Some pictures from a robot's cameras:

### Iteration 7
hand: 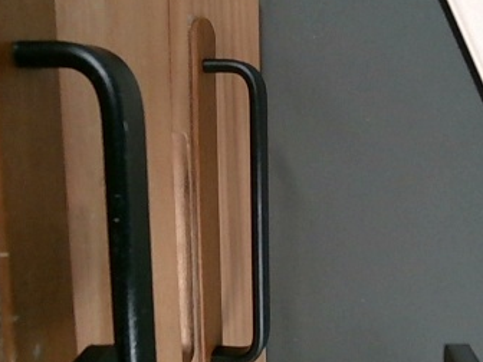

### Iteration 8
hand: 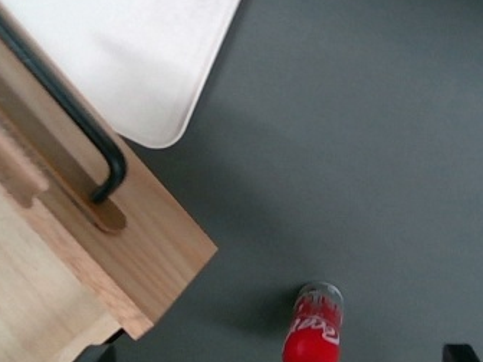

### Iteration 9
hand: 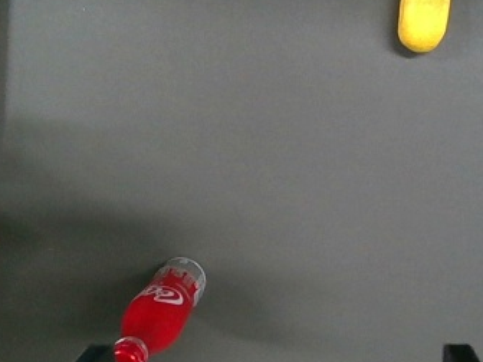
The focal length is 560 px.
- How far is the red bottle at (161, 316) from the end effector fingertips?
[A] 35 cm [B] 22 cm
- A
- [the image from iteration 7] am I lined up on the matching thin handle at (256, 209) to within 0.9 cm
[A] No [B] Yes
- A
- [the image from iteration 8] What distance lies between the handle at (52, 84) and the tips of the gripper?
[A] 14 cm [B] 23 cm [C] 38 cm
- B
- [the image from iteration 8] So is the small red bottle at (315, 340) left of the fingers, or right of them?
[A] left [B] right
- B
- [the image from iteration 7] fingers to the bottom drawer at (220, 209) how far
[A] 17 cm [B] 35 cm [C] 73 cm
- A
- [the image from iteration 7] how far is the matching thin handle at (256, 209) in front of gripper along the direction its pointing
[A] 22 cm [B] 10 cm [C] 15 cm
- C
